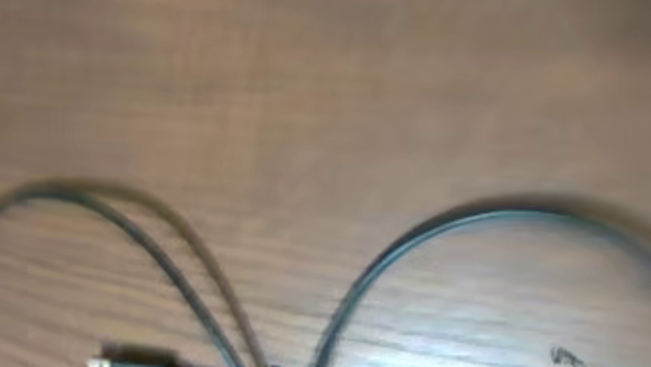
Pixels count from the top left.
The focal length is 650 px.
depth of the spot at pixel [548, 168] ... 20 cm
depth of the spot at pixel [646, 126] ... 19 cm
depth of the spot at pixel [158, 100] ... 27 cm
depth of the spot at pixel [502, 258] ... 21 cm
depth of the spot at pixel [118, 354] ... 28 cm
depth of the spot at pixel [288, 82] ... 24 cm
